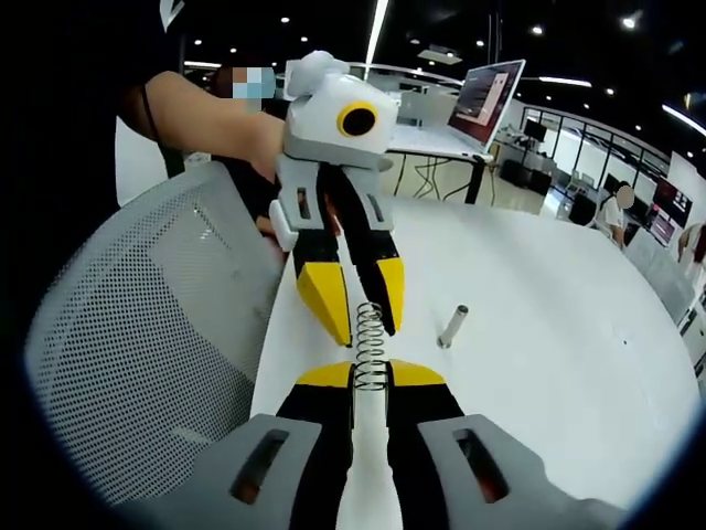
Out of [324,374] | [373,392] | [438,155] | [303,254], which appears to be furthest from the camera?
[438,155]

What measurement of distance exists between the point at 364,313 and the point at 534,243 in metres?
0.513

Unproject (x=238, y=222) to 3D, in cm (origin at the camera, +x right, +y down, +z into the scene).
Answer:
(-14.7, -4.6, 24.7)

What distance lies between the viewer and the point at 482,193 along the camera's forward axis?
314.4 centimetres

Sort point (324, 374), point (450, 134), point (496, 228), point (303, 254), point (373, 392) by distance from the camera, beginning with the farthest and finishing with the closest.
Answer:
point (450, 134)
point (496, 228)
point (373, 392)
point (303, 254)
point (324, 374)

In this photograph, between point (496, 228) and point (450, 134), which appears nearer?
point (496, 228)

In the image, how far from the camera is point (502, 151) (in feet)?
12.757

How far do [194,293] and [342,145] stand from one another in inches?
7.02

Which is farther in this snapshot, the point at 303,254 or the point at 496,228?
the point at 496,228

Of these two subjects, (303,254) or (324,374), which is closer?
(324,374)

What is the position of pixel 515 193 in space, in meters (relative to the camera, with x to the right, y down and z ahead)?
(2.841, -1.263, 3.556)

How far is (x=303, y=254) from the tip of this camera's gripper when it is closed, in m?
0.076

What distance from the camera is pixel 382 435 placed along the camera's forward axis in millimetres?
154

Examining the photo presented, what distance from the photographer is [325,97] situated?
0.118m

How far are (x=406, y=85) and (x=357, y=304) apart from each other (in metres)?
5.673

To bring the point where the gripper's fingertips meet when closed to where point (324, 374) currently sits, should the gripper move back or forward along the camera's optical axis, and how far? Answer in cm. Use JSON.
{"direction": "back", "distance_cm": 3.4}

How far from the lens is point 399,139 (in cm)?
45.2

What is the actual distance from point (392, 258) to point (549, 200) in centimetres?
560.2

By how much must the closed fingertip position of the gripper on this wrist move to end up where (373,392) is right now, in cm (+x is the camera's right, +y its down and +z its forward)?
(0.5, 5.6, 6.1)

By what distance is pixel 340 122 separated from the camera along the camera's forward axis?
0.130 metres

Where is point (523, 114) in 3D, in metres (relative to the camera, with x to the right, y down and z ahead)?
(3.942, -3.622, 3.866)

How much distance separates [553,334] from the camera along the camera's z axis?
0.238 meters

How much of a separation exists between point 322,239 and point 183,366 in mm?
158

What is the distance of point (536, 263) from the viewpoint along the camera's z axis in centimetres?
37.7

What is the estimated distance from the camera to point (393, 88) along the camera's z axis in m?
4.220

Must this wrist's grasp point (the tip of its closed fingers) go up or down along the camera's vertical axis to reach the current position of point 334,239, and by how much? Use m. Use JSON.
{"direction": "up", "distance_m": 0.075}

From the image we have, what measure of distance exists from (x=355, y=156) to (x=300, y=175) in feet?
0.142
